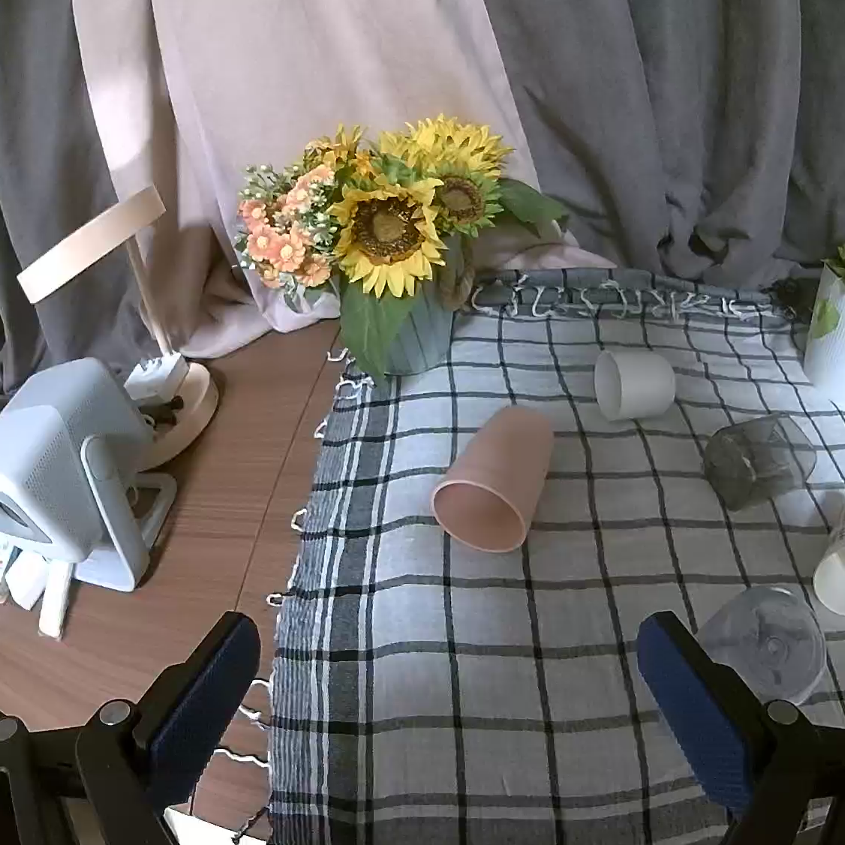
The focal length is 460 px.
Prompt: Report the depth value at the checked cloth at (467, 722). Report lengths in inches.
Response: 10.6 inches

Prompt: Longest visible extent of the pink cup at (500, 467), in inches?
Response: 4.5 inches

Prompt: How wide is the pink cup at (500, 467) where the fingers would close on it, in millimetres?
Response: 67 millimetres

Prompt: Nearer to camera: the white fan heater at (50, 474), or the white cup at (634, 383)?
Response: the white fan heater

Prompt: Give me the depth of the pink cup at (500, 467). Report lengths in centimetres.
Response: 31.3 centimetres

